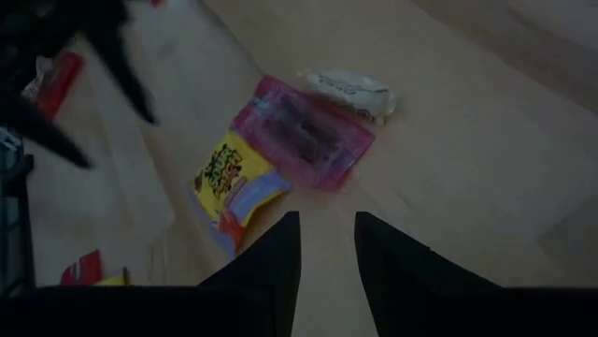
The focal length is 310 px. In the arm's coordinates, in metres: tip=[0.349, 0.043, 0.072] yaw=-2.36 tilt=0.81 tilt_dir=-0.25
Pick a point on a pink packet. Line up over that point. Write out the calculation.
Pink packet: pixel (312, 141)
Going straight down, the gripper lands at: (386, 242)
Error right in the picture ≈ -0.046 m
Error up in the picture ≈ 0.071 m
Picture right, in the arm's axes = (cos(yaw), sin(yaw)) = (cos(-2.36), sin(-2.36)) = (-0.710, -0.704)
Picture up, in the arm's axes = (-sin(yaw), cos(yaw)) = (0.704, -0.710)
Move = error right × picture right + error up × picture up = -0.046 × (-0.710, -0.704) + 0.071 × (0.704, -0.710) = (0.083, -0.018) m
Goal = tip + move = (0.349, 0.043) + (0.083, -0.018) = (0.432, 0.025) m
Distance to move = √(0.083² + (-0.018)²) = 0.085 m
Lined up before moving (within 0.02 m)? 0.085 ≥ 0.02, so no
